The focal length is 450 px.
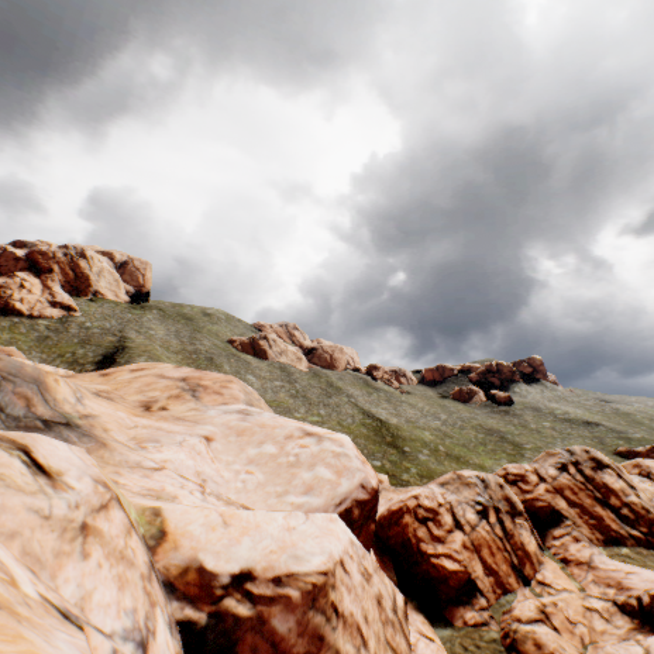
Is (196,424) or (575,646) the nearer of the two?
(196,424)

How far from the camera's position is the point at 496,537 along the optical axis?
35824mm

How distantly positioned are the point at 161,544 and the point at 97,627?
357cm

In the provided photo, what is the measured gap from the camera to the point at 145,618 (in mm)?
7877

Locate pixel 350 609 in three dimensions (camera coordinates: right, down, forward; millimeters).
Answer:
(596, 6205, 10541)

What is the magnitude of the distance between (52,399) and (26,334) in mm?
69321

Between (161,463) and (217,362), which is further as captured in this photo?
(217,362)

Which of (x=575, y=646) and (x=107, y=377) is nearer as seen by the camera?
(x=107, y=377)

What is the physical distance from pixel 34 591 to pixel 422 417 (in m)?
77.1

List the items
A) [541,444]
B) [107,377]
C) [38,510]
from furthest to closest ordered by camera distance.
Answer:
[541,444], [107,377], [38,510]

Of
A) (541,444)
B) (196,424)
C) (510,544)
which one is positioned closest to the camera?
(196,424)

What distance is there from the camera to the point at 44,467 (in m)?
8.23

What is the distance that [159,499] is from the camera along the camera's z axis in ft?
41.9

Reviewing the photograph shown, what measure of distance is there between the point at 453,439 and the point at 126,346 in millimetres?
53675

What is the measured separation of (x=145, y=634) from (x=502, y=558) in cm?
3432

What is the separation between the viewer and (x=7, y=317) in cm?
7779

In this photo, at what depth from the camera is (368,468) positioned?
18.7 m

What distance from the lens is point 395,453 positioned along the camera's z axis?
60471 millimetres

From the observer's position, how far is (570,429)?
7736 cm

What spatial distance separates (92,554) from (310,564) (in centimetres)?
491

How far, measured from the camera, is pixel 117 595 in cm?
759

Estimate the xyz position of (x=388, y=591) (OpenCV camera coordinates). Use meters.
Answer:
(1.80, 7.30, 13.11)

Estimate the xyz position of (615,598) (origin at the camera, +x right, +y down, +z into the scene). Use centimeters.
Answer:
(2051, 1907, 3181)
